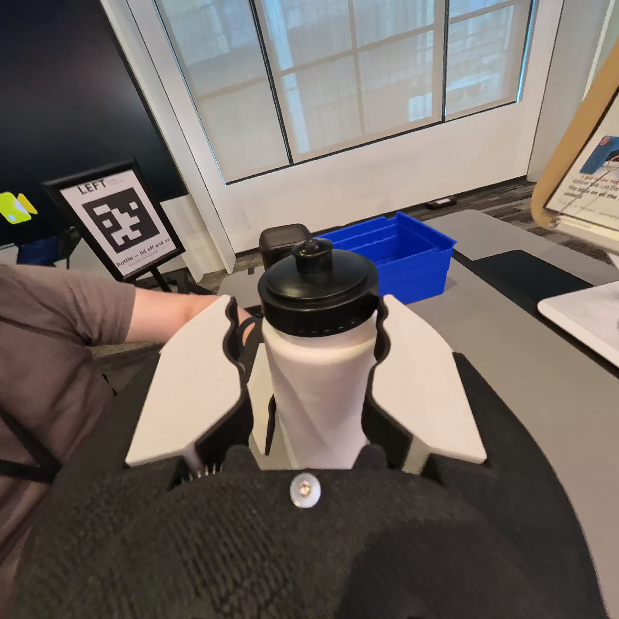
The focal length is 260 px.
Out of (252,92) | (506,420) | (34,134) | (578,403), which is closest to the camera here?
(506,420)

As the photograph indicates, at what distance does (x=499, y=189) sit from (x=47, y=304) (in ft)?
12.208

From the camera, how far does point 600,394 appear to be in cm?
28.2

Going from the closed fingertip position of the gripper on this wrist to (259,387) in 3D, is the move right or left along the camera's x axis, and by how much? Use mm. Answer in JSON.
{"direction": "left", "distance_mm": 39}

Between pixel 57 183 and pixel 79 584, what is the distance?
96.1 cm

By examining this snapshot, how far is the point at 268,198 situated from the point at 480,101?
2258mm

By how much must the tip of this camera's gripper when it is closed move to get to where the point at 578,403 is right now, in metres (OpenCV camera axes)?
(0.291, 0.107, 0.133)

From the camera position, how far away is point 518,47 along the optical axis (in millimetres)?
2317

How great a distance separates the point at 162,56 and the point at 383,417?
123.81 inches

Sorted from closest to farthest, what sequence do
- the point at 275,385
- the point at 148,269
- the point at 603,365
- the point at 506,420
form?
the point at 506,420 → the point at 275,385 → the point at 603,365 → the point at 148,269

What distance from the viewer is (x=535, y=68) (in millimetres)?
2352

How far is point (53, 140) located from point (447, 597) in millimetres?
1780

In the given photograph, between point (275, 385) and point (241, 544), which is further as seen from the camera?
point (275, 385)

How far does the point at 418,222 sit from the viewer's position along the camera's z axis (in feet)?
1.668

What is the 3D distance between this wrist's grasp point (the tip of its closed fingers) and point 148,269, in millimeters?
931

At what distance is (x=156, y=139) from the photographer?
1174 mm

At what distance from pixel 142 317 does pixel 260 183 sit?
2.591 meters

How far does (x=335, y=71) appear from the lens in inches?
90.75

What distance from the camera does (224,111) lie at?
7.809 feet

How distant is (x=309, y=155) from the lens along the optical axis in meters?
2.627

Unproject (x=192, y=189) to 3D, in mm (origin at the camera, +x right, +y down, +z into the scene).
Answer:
(-1053, -1085, 2345)

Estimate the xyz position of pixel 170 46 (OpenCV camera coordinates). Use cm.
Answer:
(-111.6, -210.3, 207.9)

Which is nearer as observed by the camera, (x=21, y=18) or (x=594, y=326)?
(x=594, y=326)

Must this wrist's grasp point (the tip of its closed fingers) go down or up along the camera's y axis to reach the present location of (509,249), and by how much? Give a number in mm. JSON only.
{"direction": "up", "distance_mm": 118}

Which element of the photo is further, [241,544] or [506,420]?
[506,420]

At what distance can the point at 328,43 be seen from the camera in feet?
7.235

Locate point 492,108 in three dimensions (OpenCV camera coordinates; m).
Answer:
(1.760, -1.933, 2.498)
